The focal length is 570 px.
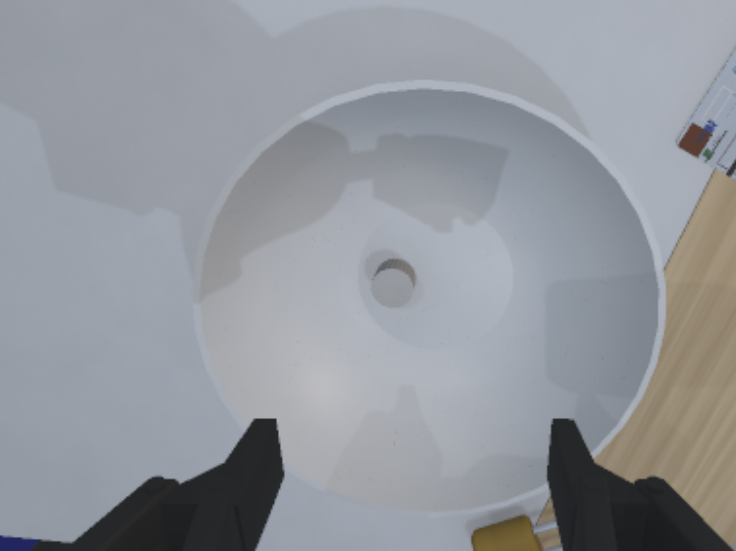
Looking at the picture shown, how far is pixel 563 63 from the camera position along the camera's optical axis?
247 mm

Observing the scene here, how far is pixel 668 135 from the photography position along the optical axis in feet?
0.818

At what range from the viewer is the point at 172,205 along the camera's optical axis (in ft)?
0.981

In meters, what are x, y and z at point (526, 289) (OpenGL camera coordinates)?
(0.081, -0.007, -0.279)

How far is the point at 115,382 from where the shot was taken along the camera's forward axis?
33.9cm

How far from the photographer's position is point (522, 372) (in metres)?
0.284

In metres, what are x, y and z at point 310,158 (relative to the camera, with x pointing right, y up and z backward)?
(-0.023, 0.049, -0.244)

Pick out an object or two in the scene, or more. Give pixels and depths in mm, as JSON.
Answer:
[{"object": "plug", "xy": [513, 550], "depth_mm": 316}, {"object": "cap", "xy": [394, 283], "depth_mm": 274}, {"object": "bowl", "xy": [481, 314], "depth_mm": 289}]

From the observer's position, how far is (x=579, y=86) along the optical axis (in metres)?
0.249

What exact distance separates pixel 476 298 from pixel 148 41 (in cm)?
19.2

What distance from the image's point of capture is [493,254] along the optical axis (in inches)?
10.93

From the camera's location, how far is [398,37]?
256mm
